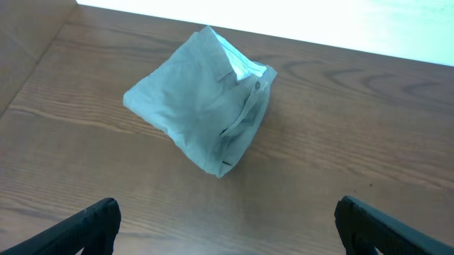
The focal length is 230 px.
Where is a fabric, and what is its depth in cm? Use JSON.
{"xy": [201, 98], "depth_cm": 51.0}
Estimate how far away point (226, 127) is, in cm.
46.2
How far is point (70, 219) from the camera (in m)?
0.07
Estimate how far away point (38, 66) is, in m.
0.56
